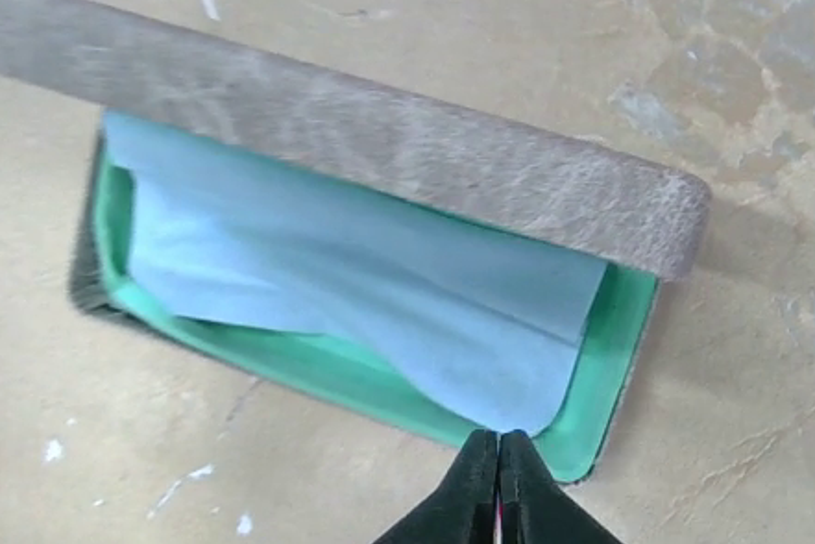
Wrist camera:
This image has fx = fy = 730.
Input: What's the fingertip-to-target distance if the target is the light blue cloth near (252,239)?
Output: 4 in
